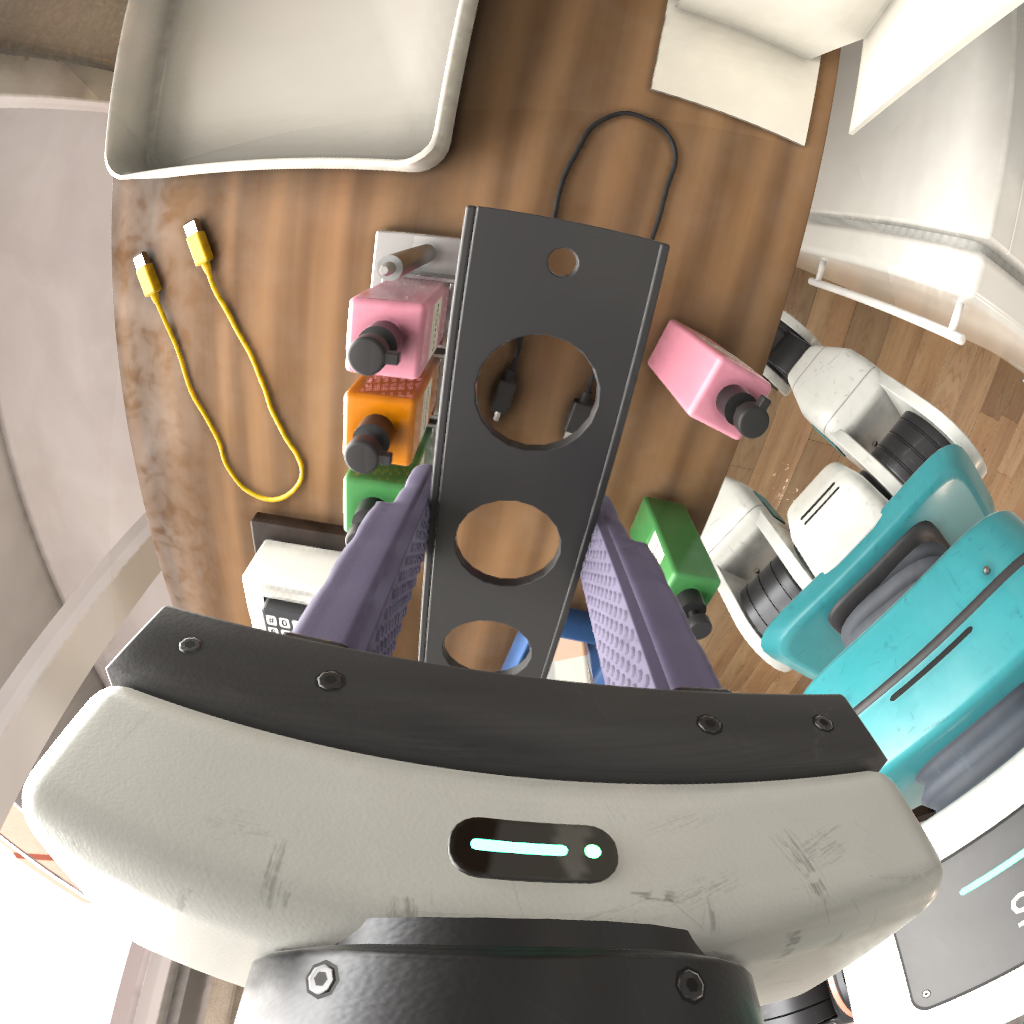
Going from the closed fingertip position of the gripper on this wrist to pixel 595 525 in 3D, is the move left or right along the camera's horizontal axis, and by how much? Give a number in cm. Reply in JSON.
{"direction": "right", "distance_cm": 3.0}

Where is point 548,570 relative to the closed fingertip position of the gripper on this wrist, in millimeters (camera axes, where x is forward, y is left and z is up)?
(-24, -14, -24)

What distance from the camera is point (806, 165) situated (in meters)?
0.295

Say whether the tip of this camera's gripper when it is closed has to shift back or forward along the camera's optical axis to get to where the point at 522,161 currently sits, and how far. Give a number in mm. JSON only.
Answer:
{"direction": "forward", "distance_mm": 103}

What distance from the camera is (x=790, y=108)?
26.7cm

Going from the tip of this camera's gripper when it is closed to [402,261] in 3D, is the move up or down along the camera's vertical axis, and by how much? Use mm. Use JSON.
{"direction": "up", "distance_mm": 127}

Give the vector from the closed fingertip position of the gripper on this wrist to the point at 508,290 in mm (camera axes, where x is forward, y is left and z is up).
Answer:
(-76, 0, 59)

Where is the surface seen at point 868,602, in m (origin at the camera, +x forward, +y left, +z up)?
(0.442, -0.373, -0.095)

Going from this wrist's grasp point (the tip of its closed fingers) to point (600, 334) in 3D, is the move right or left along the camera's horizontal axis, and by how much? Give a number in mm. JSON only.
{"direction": "right", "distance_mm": 26}

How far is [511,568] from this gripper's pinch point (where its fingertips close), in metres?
0.306

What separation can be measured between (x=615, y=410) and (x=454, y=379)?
49mm

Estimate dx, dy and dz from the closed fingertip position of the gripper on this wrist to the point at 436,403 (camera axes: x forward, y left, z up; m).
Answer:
(0.168, 0.056, 0.079)

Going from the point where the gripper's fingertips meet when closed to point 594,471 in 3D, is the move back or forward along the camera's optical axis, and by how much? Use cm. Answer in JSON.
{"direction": "back", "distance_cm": 4.6}

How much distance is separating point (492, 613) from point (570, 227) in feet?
0.457

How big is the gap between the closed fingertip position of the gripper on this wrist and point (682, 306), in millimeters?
264

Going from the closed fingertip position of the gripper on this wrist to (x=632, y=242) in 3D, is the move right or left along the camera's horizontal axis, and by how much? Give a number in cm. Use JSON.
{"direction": "right", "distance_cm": 3.4}

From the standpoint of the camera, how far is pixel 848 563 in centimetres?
45.3

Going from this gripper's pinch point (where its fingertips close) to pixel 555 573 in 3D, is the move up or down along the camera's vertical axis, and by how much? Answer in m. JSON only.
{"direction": "down", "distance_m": 0.025}

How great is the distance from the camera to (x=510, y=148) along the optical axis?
1.004 feet

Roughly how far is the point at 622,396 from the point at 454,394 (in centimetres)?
5.0
